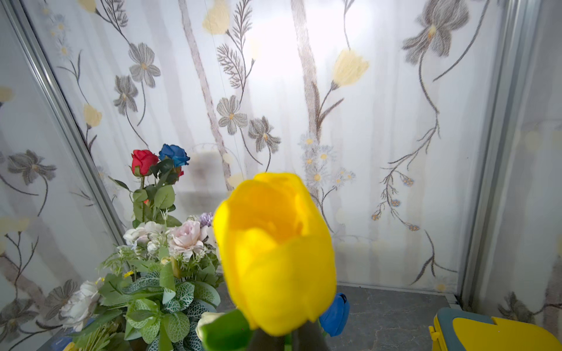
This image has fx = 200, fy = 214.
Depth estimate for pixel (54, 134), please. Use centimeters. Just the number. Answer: 66.2
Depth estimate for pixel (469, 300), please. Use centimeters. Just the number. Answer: 52.2
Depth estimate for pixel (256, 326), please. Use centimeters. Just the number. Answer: 6.9
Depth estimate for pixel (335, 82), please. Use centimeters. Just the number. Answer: 47.3
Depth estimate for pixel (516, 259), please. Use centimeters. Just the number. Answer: 38.8
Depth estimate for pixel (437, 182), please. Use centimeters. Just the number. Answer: 48.1
